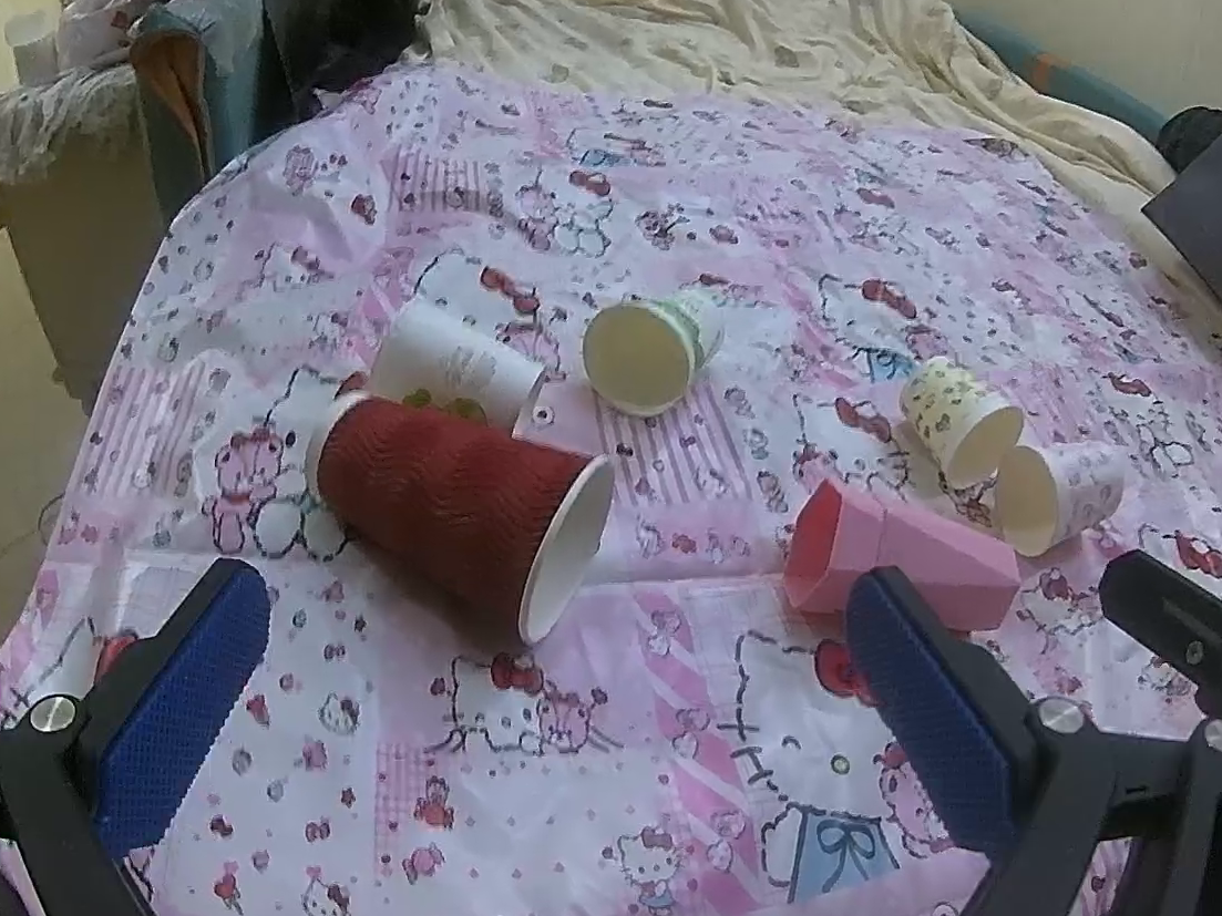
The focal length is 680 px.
1. Mirror the photo across its vertical centre line. From the white paper cup at 1051,494, which way is the red ribbed paper cup at 497,520 now, left or right?
Right
2. Viewed from the camera, which direction does the red ribbed paper cup at 497,520 move if it trades places with the white paper cup at 1051,494: right or left?
Right
